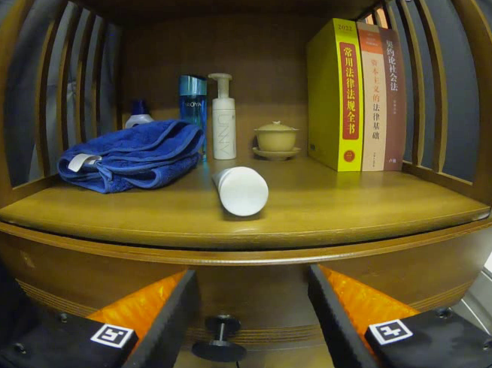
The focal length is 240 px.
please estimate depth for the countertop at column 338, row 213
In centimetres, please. The depth is 19 cm.
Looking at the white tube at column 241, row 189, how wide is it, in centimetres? It's about 4 cm across.
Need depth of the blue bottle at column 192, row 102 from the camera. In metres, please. I'd estimate 0.41 m.
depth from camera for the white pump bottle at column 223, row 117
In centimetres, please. Close to 44 cm.
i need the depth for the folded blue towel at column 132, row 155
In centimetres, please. Roughly 26 cm.
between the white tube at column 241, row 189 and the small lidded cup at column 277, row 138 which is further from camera The farther one is the small lidded cup.
